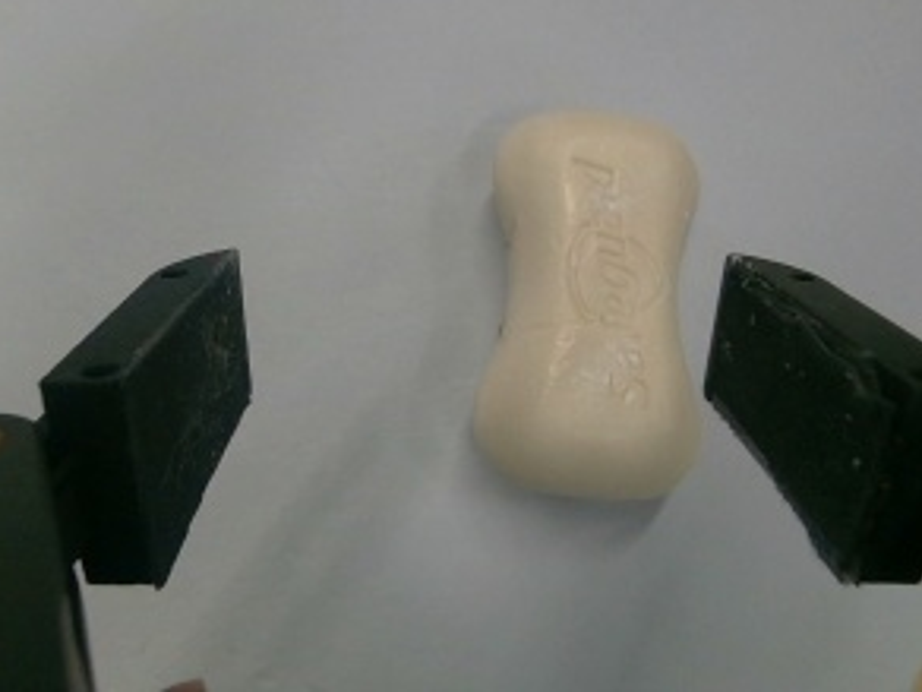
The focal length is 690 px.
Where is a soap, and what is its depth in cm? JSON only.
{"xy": [592, 304], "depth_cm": 15.0}
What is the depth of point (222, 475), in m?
0.164
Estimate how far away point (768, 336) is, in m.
0.093
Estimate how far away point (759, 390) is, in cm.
9.5
